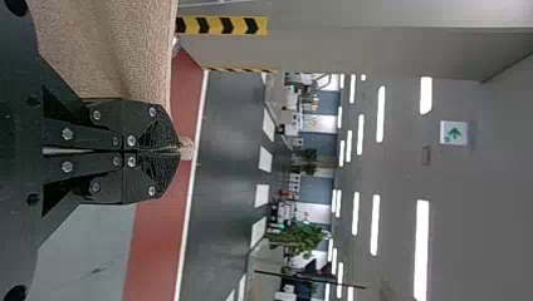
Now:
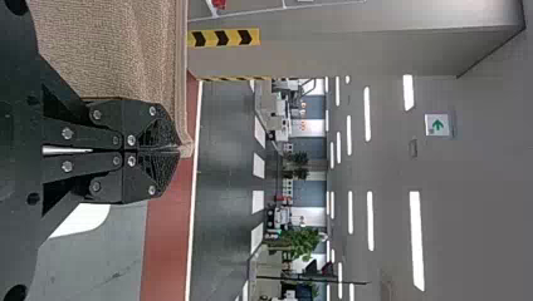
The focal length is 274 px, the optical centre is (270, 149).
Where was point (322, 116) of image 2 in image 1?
[335, 112]
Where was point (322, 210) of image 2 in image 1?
[327, 207]
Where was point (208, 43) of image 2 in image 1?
[212, 30]
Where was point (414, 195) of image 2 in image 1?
[422, 204]
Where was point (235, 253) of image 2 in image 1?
[234, 247]
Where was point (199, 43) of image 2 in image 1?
[203, 29]
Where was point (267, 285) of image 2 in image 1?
[265, 279]
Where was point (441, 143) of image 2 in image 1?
[457, 153]
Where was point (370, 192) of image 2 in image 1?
[377, 195]
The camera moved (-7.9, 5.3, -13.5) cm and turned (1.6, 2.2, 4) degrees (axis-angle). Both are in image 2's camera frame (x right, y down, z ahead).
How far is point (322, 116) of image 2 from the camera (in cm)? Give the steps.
In image 1: (335, 112)
Lens distortion: small
Without the rotation = (335, 112) rotated by (-1.6, -2.2, -4) degrees = (321, 116)
Parallax in x = 321 − 322 = -1 px, too small to triangulate
Depth by eye ≈ 1344.6 cm
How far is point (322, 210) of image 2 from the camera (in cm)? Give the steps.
In image 1: (327, 207)
Lens distortion: small
Without the rotation = (327, 207) rotated by (-1.6, -2.2, -4) degrees = (321, 211)
Parallax in x = 321 − 322 = -1 px, too small to triangulate
Depth by eye ≈ 1359.5 cm
